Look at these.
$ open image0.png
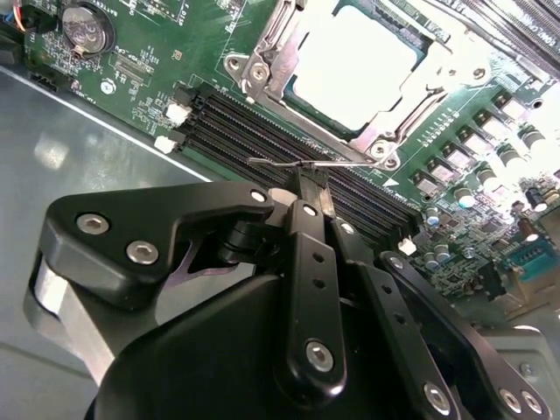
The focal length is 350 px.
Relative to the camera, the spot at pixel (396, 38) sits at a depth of 0.139 m.
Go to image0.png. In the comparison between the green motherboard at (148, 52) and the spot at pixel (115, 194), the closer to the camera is the spot at pixel (115, 194).
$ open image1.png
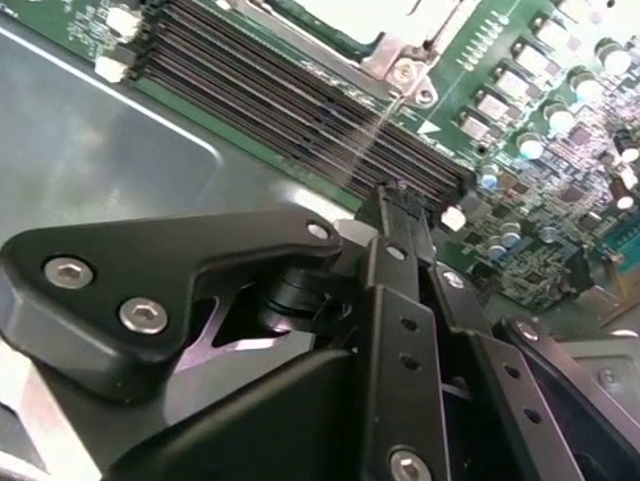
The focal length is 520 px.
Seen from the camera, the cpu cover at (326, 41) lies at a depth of 0.189 m.
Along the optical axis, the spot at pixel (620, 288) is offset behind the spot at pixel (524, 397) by 0.129 m.
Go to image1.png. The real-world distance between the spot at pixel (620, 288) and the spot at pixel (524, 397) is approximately 0.160 m.
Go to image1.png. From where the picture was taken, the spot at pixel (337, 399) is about 0.078 m away.
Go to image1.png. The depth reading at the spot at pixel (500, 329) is 0.116 m.
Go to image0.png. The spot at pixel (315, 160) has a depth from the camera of 0.187 m.
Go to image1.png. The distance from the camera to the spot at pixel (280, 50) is 0.197 m.
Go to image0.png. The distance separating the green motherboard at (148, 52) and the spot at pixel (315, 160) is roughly 0.099 m.
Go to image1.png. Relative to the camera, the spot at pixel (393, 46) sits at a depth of 0.182 m.
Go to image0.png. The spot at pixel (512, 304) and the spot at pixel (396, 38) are 0.168 m apart.
